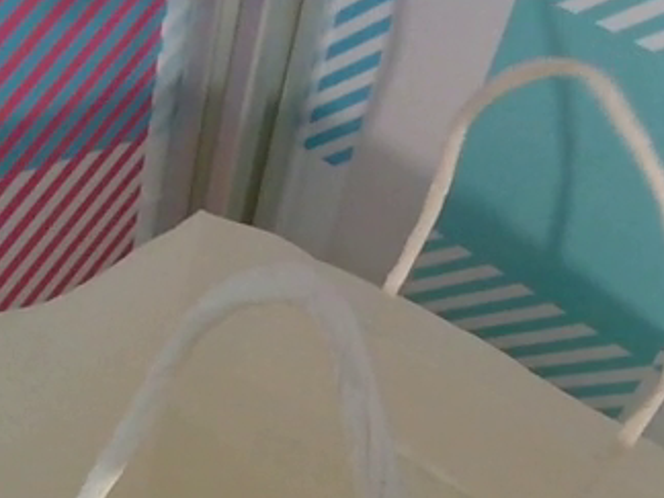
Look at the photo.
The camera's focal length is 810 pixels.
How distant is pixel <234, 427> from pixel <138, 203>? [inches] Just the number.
5.9
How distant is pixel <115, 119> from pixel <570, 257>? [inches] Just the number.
6.1
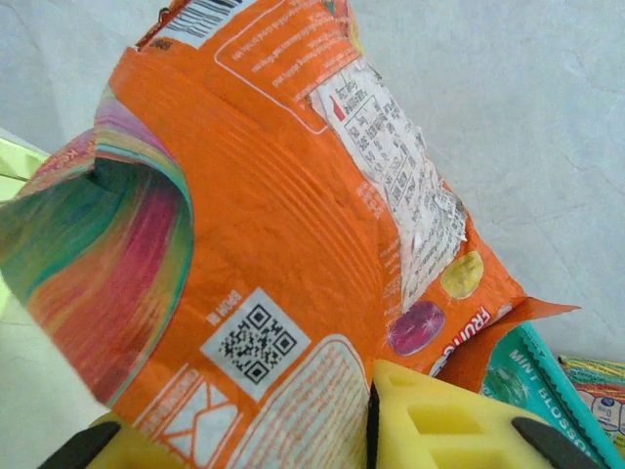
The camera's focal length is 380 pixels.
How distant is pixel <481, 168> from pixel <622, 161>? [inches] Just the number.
2.5
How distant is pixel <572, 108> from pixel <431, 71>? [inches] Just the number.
2.6
